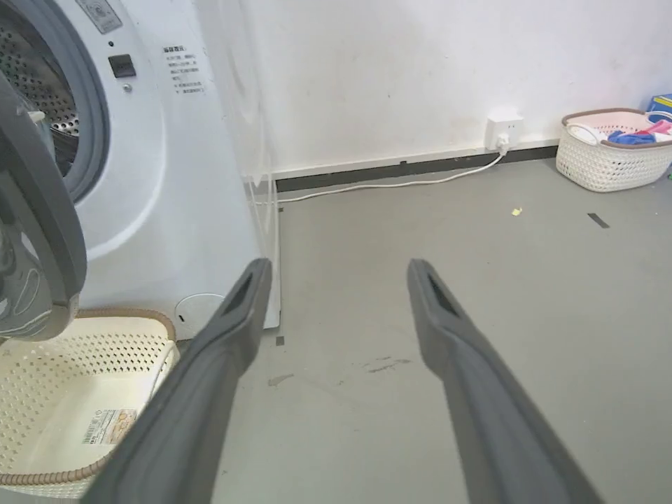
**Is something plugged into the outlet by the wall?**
Yes, a white plug.

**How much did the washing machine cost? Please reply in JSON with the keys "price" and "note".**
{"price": null, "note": "The photo can't show what the washing machine cost."}

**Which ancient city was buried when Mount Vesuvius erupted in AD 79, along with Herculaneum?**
Pompeii

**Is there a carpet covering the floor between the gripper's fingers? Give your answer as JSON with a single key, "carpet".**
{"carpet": "no"}

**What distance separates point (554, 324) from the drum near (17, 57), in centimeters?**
88.6

